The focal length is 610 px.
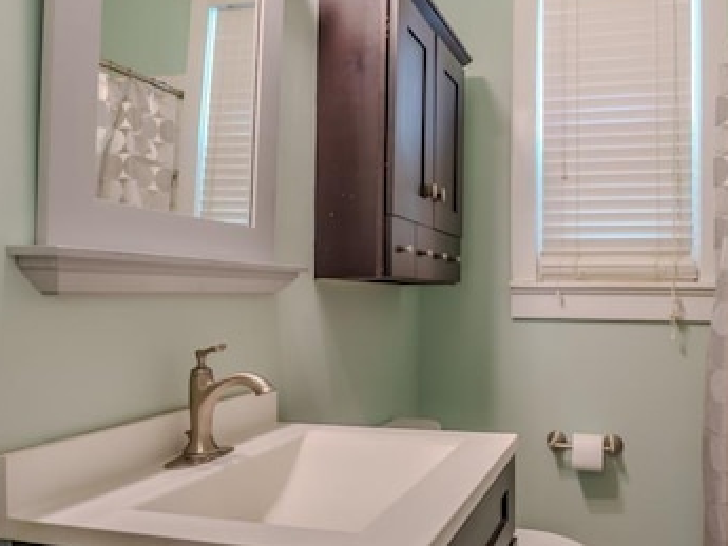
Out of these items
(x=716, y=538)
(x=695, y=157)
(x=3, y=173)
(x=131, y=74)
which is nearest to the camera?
(x=3, y=173)

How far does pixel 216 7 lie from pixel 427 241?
2.69 feet

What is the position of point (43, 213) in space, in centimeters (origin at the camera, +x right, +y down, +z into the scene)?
(-41, -8, 88)

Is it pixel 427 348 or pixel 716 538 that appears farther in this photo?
pixel 427 348

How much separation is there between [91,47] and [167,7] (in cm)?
22

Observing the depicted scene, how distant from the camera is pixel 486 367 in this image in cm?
218

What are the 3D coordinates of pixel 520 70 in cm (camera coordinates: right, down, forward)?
(58, -74, 218)

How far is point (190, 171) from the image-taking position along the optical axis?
3.80 feet

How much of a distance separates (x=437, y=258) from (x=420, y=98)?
1.55 feet

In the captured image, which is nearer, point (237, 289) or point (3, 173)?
point (3, 173)

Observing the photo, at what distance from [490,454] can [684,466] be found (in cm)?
125

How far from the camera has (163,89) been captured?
109cm

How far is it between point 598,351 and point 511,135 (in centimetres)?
84

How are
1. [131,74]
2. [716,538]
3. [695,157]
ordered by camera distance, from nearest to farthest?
[131,74] → [716,538] → [695,157]

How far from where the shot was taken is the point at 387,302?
6.65 feet

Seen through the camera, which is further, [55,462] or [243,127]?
[243,127]

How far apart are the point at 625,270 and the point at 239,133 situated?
140 cm

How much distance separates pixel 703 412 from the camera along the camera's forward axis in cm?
183

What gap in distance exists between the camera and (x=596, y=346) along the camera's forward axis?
80.1 inches

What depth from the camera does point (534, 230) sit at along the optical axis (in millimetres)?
2144

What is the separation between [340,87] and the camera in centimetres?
154

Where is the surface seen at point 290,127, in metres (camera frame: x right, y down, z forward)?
(-0.16, -0.34, 1.48)

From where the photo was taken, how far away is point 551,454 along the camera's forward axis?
2076 mm
